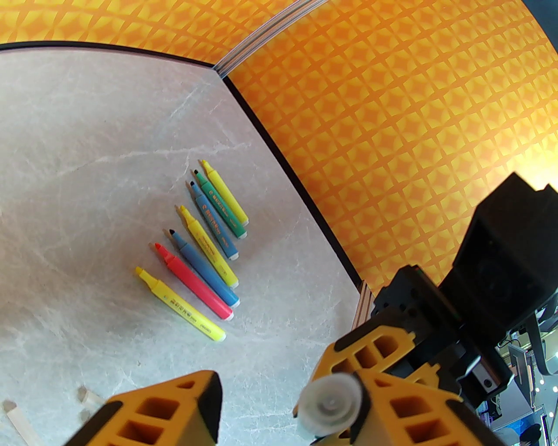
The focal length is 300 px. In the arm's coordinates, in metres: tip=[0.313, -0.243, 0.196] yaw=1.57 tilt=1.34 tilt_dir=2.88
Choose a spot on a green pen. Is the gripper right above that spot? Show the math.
Green pen: pixel (212, 194)
Going straight down, the gripper lands at: (101, 394)
Gap right in the image ≈ 0.072 m
Gap up in the image ≈ 0.294 m
Image right, in the arm's axes = (cos(yaw), sin(yaw)) = (cos(1.57), sin(1.57)) = (0.001, 1.000)
Image up, in the arm's axes = (-sin(yaw), cos(yaw)) = (-1.000, 0.001)
Move = gap right * image right + gap up * image up = 0.072 * (0.001, 1.000) + 0.294 * (-1.000, 0.001) = (-0.294, 0.072) m
Target = tip + move = (0.313, -0.243) + (-0.294, 0.072) = (0.019, -0.171) m
Distance to move = sqrt((-0.294)^2 + 0.072^2) = 0.303 m
Lined up (within 0.02 m)? 0.303 >= 0.02, so no
